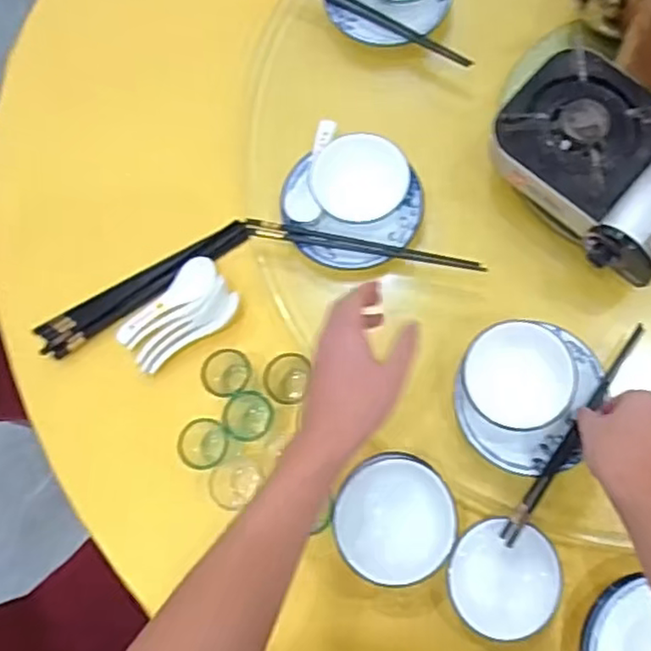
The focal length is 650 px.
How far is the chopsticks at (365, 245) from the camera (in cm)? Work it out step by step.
Edge pixels: (245, 226), (487, 270)
Physical span: about 28.1 cm
Span in pixels = sqrt((487 - 245)^2 + (270 - 226)^2) = 246 px
Distance = focal length * physical span / span in pixels = 650 * 28.1 / 246 = 74.2 cm
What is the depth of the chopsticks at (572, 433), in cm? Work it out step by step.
Edge pixels: (643, 331), (505, 541)
Physical span: about 26.1 cm
Span in pixels = sqrt((643 - 505)^2 + (541 - 331)^2) = 251 px
Distance = focal length * physical span / span in pixels = 650 * 26.1 / 251 = 67.6 cm
